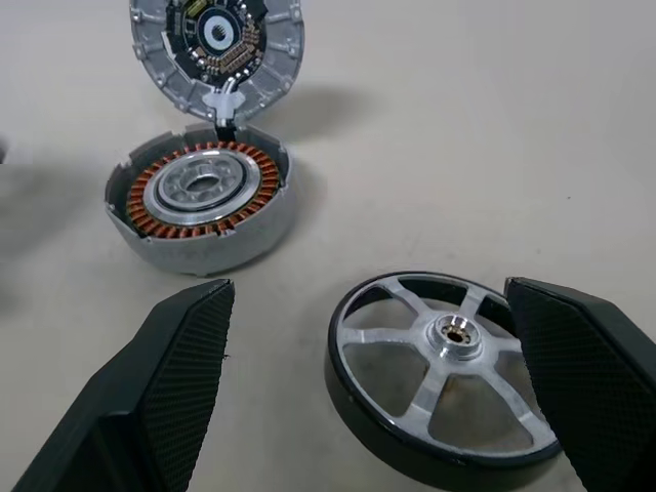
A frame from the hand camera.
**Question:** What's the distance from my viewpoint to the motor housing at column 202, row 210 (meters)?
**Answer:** Approx. 0.193 m.

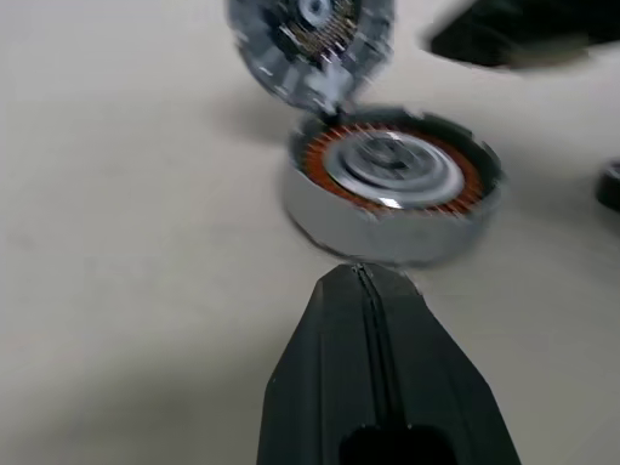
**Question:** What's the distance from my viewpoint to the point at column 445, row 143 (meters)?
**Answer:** Approx. 0.223 m.

